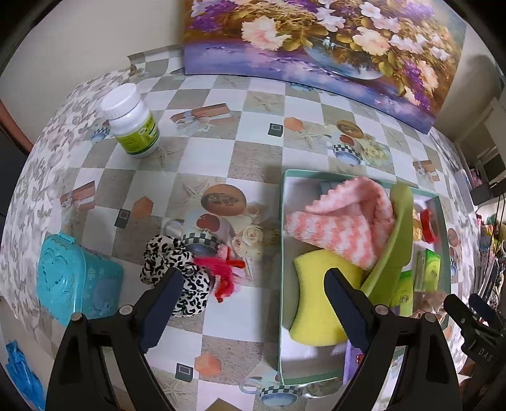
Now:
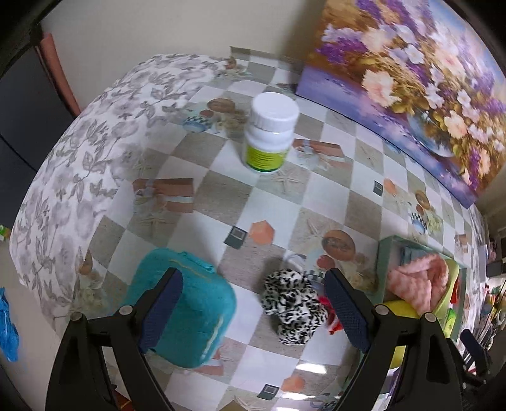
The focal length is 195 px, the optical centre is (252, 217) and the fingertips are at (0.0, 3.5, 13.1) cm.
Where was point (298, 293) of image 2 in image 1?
[158, 256]
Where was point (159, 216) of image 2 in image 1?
[75, 218]
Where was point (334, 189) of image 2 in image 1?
[216, 146]
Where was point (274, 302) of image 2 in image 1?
[142, 269]
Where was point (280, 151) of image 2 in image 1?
[136, 130]
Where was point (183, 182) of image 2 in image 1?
[89, 185]
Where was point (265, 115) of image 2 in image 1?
[107, 107]
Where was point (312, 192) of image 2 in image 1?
[189, 156]
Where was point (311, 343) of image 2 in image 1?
[208, 314]
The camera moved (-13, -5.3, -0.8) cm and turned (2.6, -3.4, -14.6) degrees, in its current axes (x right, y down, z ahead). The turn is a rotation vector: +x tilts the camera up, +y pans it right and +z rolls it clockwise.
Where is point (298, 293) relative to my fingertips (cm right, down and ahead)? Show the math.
Match in image 1: (158, 256)
Lens distortion: too large to triangulate
Depth ≈ 17.6 cm
Right of the camera ≈ 4.5 cm
Down from the camera ≈ 7.5 cm
Offset = (right, down, depth) - fingertips = (4.5, 7.5, 17.6) - (0.0, 3.5, 13.1) = (4.5, 4.0, 4.5) cm
Between the fingers? no
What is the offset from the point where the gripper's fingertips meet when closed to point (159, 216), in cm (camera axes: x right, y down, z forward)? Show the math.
Match in image 1: (75, 218)
Lens distortion: too large to triangulate
Depth ≈ 22.8 cm
Right of the camera ≈ -11.8 cm
Down from the camera ≈ -0.1 cm
Offset = (right, down, depth) - fingertips = (-11.8, -0.1, 22.8) - (0.0, 3.5, 13.1) = (-11.8, -3.6, 9.7) cm
Between the fingers? no
